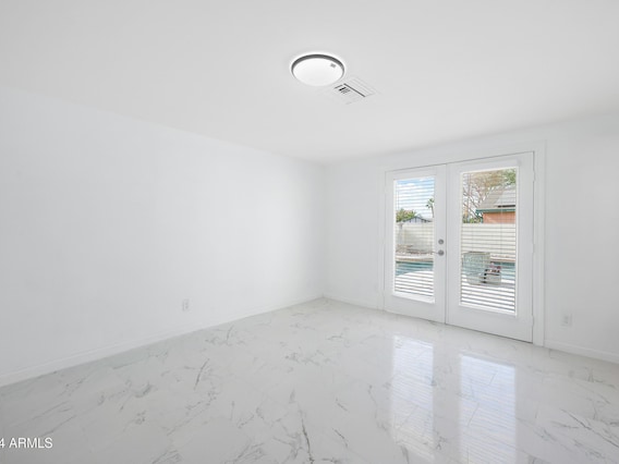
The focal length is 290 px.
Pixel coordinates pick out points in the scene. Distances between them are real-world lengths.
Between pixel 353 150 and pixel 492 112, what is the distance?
187 cm

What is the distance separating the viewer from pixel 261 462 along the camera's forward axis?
161 cm

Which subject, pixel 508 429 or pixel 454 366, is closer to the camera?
pixel 508 429

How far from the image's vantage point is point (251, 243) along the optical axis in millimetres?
4224

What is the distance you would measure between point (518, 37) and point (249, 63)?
1.67 meters

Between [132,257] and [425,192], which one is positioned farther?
[425,192]

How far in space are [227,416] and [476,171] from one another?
3.62m

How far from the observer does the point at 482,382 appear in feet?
7.73

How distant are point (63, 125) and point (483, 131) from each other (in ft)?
13.8

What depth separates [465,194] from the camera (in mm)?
3596

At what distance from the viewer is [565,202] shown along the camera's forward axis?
2.90 metres

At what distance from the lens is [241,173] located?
4.10m

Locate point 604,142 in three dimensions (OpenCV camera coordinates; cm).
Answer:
(286, -87, 269)

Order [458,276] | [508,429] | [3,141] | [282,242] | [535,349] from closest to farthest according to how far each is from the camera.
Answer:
1. [508,429]
2. [3,141]
3. [535,349]
4. [458,276]
5. [282,242]

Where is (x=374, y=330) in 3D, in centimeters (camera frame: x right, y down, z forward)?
(81, 122, 359)

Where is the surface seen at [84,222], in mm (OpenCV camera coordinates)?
(-2100, -87, 2858)

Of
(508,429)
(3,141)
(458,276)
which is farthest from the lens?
(458,276)

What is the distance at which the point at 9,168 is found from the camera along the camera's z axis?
8.25 ft

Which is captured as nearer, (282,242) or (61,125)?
(61,125)

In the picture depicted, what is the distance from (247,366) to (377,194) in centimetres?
302

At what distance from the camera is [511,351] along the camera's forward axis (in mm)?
2934

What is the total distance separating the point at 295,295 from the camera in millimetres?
4830

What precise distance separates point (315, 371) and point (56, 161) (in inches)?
117
